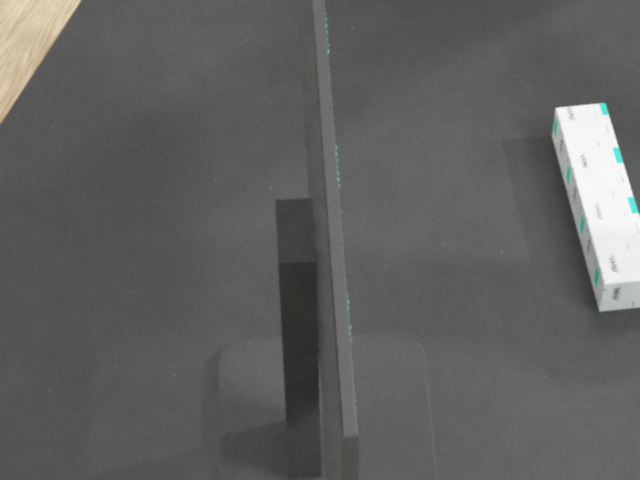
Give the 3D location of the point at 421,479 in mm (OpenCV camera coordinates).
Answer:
(78, 185, 1401)

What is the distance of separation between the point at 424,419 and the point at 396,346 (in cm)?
7.4

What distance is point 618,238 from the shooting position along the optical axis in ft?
4.960

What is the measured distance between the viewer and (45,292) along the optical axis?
1.533 m

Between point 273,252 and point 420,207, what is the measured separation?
0.449ft

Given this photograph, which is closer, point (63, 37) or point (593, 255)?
point (593, 255)

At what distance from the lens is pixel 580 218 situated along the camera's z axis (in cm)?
154.9

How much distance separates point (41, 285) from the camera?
153.8 cm

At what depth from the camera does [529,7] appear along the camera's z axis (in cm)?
174.2

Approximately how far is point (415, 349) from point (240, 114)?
0.311m

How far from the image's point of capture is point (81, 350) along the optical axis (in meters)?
1.495

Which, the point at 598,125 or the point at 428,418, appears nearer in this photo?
the point at 428,418

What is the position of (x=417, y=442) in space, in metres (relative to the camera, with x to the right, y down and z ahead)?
(0.076, 0.159, 1.423)

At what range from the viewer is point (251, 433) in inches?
56.30

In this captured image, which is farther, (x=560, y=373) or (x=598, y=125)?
(x=598, y=125)

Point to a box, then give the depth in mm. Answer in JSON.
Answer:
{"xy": [600, 203], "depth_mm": 1536}

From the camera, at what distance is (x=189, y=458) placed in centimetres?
142.8

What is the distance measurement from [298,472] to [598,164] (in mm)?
392
